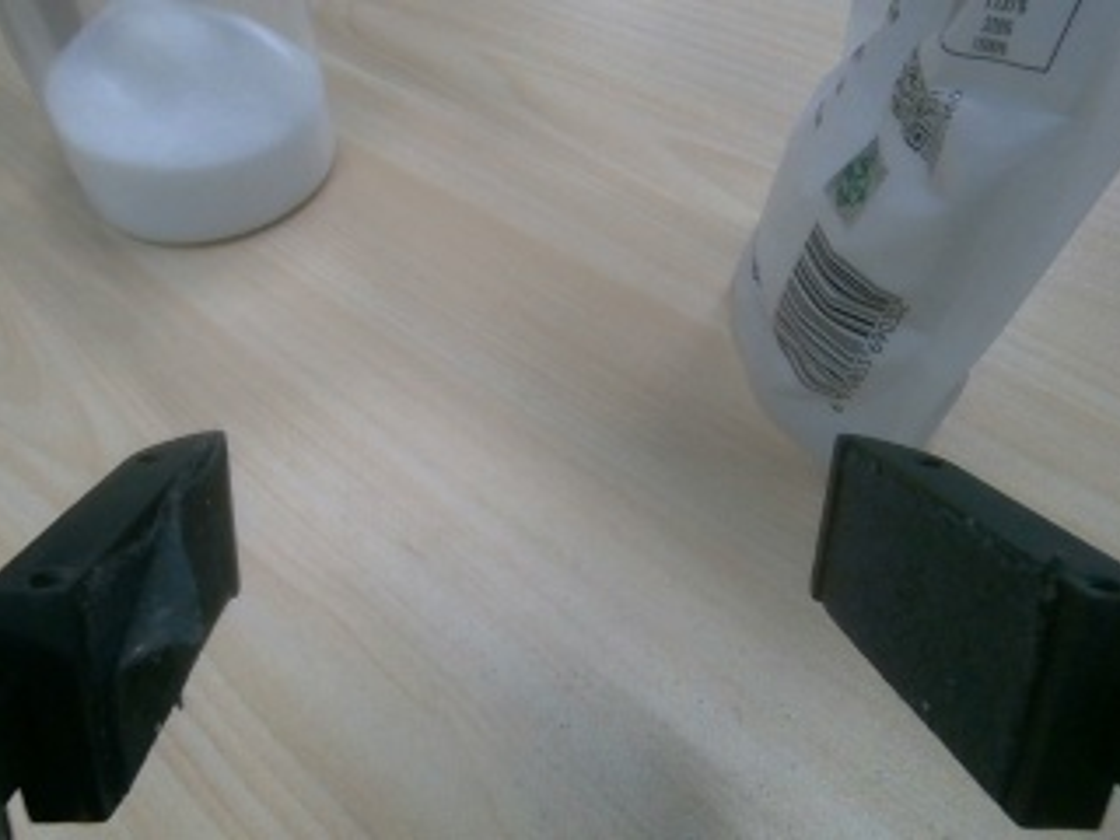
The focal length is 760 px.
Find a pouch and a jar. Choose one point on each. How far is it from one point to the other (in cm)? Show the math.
Pouch: pixel (939, 211), depth ≈ 12.0 cm
Jar: pixel (183, 113), depth ≈ 19.2 cm
Gap across the image ≈ 15.2 cm
Depth gap = 19.2 - 12.0 = 7.2 cm
Distance = √(gap across the image² + depth gap²) = √(15.2² + 7.2²) = 16.8 cm
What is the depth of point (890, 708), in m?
0.131
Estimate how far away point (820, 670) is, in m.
0.136
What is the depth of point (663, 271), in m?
0.205
